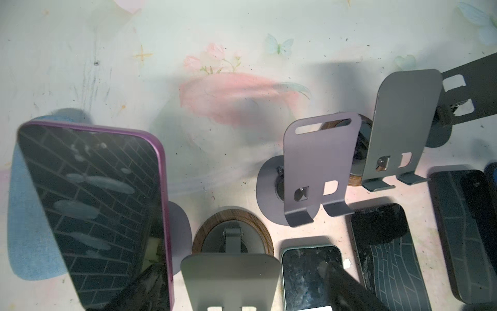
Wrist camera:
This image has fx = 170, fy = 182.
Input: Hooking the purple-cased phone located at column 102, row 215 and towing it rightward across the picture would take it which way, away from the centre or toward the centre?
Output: Toward the centre.
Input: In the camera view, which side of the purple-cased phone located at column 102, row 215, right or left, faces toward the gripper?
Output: Right.
